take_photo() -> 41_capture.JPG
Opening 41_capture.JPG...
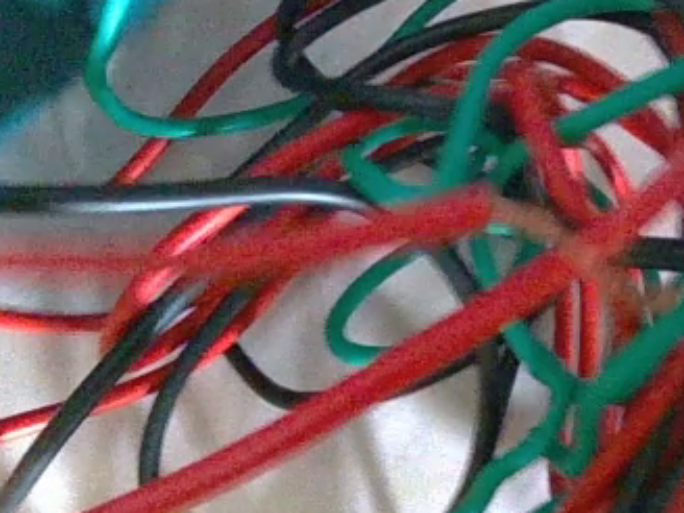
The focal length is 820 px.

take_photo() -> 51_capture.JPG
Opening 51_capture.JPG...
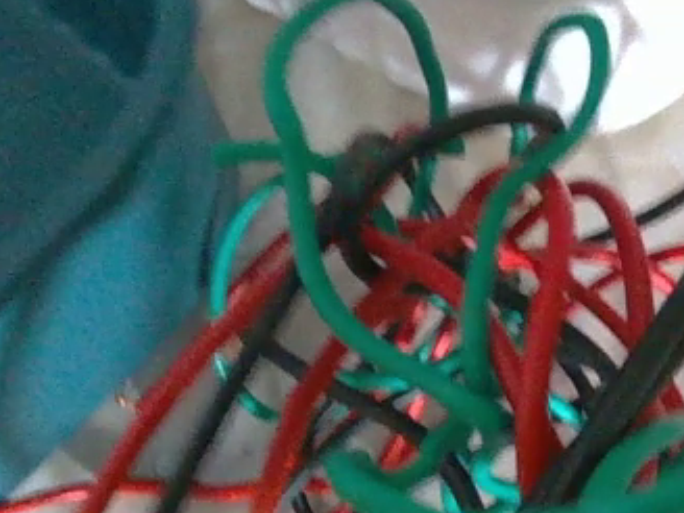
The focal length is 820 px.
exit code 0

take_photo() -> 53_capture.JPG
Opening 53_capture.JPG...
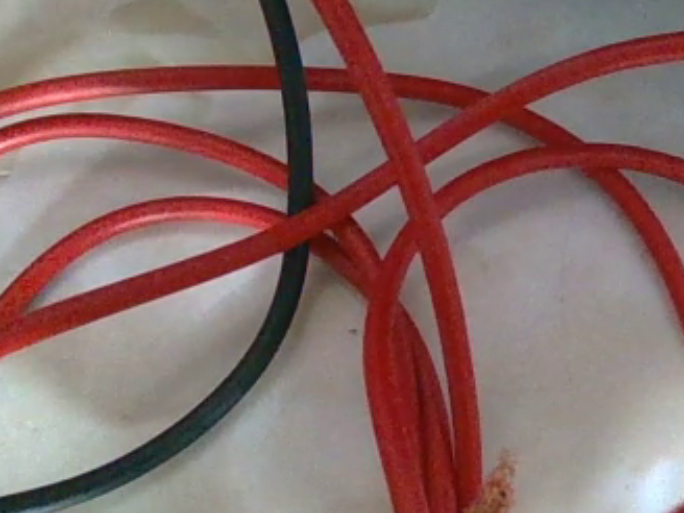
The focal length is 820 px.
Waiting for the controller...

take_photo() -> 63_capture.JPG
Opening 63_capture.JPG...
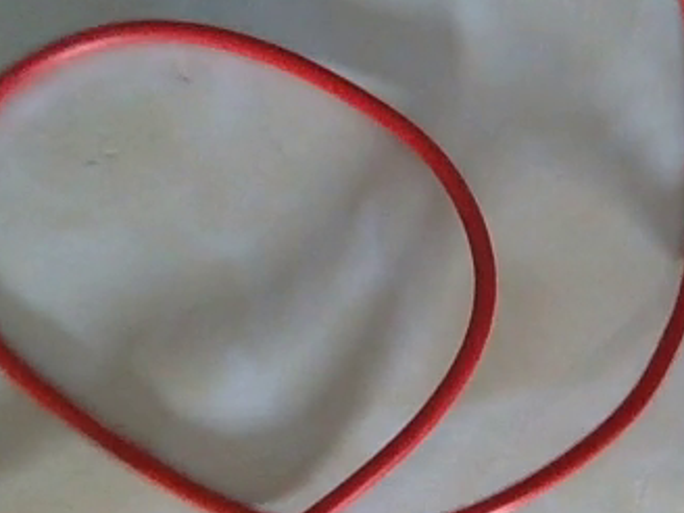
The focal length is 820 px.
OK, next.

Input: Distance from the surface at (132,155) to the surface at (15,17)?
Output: Straight line: 2.7 cm.
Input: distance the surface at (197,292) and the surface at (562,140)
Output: The distance is about 6.2 cm.
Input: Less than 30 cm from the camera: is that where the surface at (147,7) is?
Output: yes
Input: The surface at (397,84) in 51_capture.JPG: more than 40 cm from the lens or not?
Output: no
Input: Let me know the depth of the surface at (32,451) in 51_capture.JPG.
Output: About 16.8 cm.
